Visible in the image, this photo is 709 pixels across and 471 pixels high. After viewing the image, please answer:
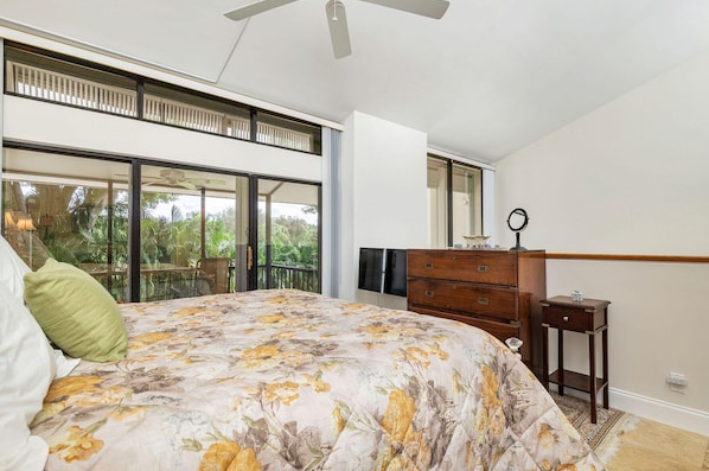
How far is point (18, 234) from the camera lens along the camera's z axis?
2312 mm

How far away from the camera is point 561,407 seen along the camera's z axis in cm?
258

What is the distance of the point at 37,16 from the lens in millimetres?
2168

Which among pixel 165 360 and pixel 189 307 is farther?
pixel 189 307

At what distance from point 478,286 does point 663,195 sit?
1.89 meters

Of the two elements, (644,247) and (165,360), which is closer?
(165,360)

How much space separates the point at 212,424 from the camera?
30.2 inches

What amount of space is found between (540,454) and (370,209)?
258cm

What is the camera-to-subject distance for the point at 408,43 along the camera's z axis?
9.16 feet

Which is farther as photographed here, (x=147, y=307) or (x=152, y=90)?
(x=152, y=90)

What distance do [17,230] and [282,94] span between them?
2.08 m

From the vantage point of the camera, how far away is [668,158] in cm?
315

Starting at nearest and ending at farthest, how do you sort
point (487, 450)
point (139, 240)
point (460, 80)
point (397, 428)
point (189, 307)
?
point (397, 428) < point (487, 450) < point (189, 307) < point (139, 240) < point (460, 80)

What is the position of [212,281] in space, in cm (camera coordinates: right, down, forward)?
(-121, 40, 317)

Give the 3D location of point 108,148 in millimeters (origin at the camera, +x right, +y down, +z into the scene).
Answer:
(-1697, -596, 2570)

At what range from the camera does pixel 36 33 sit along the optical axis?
227 cm

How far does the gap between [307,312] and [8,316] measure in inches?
45.1

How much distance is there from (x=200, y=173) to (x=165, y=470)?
2.75 meters

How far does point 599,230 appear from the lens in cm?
351

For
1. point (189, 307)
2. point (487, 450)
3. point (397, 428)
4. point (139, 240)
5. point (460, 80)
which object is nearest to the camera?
point (397, 428)

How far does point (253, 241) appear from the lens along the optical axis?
10.9 ft

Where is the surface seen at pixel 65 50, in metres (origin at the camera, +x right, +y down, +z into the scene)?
(-1.83, -1.17, 2.37)

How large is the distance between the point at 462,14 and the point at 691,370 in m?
2.79
